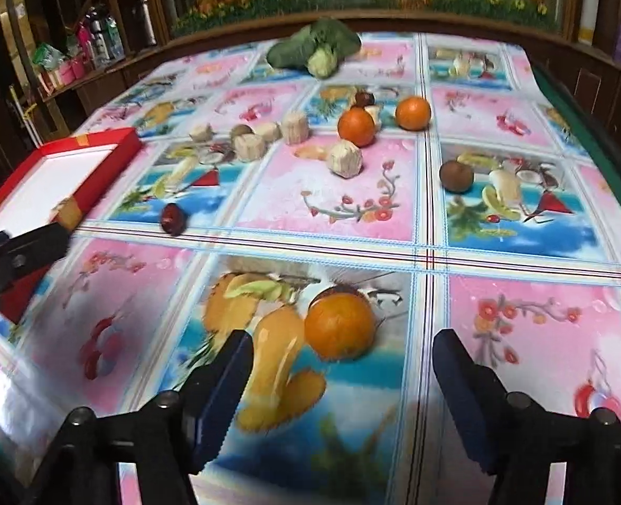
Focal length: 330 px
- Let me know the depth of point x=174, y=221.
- 22.3 centimetres
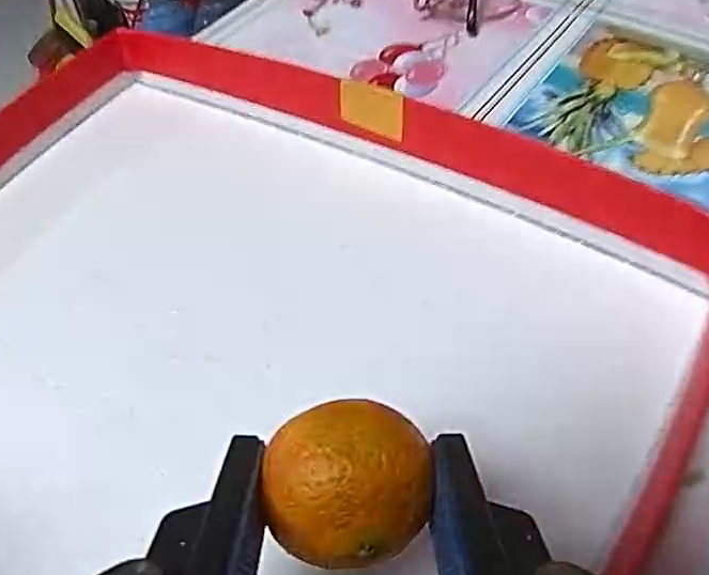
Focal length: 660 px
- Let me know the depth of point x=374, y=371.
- 16.7 centimetres
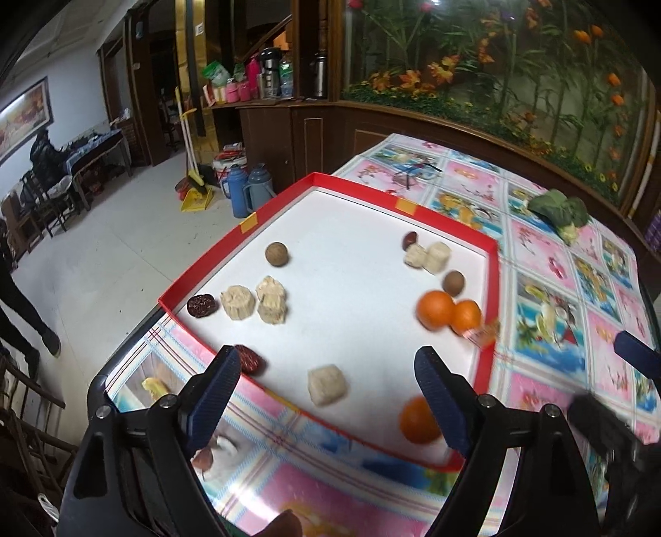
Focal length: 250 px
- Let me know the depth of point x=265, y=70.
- 121.9 centimetres
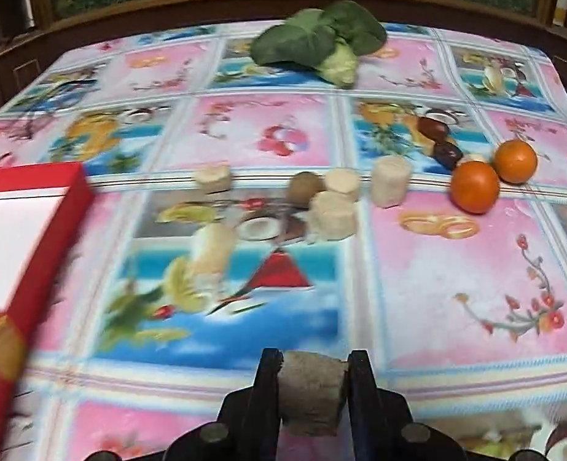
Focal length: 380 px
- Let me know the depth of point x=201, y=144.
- 29.0 centimetres
